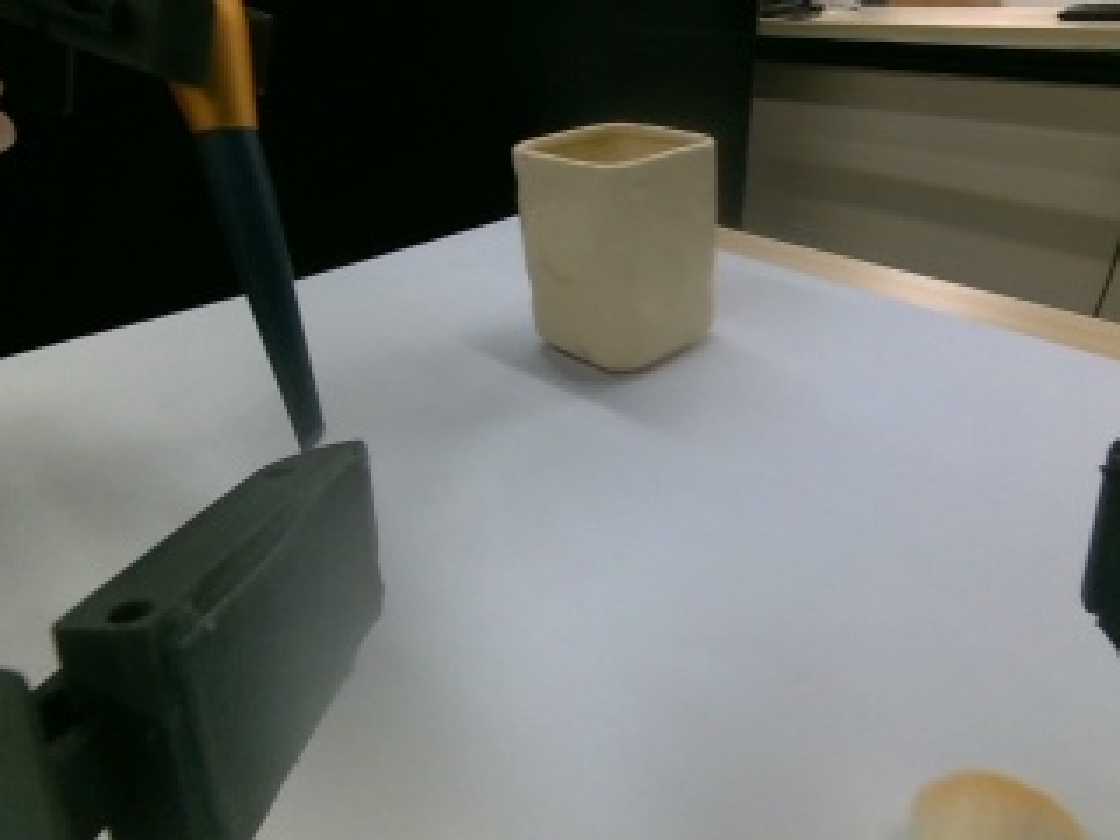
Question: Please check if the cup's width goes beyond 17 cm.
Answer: no

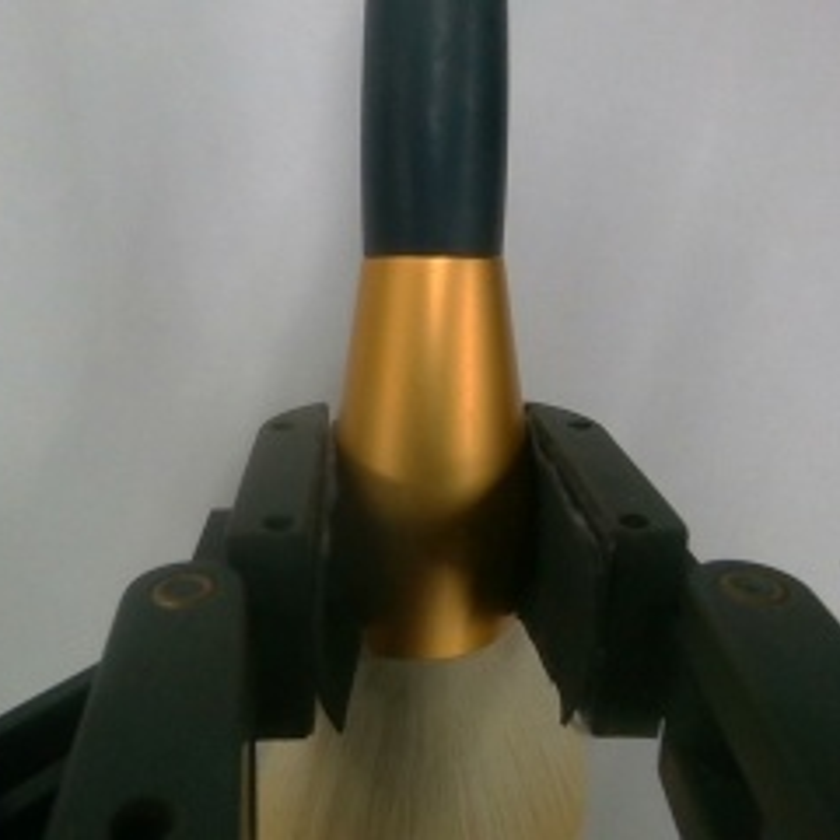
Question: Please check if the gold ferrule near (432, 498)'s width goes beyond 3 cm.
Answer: no

